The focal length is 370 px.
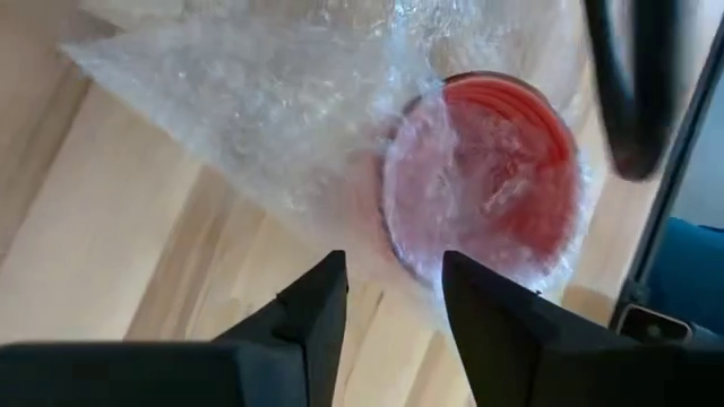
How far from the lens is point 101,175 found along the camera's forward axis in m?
0.20

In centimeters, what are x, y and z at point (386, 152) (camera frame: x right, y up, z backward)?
(1.4, 3.6, -23.5)

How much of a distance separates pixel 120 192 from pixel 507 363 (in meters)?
0.21

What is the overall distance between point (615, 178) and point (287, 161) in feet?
0.81

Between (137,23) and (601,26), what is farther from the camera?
(601,26)

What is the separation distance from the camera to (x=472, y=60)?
247 mm

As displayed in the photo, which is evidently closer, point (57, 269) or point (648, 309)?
point (57, 269)

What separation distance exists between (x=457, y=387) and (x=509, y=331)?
8.56 inches

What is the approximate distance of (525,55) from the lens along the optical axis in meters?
0.26

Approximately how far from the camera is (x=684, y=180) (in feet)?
0.98

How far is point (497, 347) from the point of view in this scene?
7.2 centimetres

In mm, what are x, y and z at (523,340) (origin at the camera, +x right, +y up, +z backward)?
(27, -23, -63)

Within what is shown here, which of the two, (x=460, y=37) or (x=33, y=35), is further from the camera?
(x=460, y=37)

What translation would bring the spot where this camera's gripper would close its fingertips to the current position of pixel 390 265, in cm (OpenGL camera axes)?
(0.7, -1.8, -12.9)

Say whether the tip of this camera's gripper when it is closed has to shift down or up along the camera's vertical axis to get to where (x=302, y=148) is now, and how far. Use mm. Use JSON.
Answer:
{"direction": "up", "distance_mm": 55}

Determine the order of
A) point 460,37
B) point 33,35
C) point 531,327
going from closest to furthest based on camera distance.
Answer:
point 531,327, point 33,35, point 460,37

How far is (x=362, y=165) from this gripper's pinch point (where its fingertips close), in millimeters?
131

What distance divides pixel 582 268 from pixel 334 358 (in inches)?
10.15

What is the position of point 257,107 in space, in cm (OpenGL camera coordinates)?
(-6.4, 5.9, -21.6)

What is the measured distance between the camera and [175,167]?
20.7 centimetres

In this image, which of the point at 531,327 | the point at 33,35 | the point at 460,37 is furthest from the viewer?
the point at 460,37

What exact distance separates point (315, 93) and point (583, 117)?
0.647 feet

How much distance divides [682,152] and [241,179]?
0.34m

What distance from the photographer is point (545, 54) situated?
0.853 ft

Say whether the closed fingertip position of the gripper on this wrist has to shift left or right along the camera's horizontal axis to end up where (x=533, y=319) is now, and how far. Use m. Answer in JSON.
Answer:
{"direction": "right", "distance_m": 0.020}

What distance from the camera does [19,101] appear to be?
7.40 inches

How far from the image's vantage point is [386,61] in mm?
233
